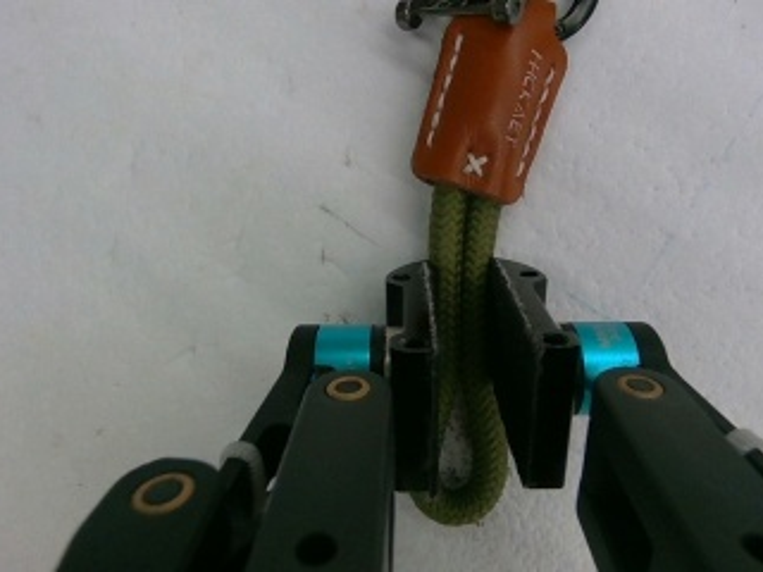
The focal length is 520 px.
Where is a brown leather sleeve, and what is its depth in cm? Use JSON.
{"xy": [501, 70], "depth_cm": 9.3}
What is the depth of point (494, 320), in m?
0.088
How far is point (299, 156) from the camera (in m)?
0.110
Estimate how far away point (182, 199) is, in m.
0.111
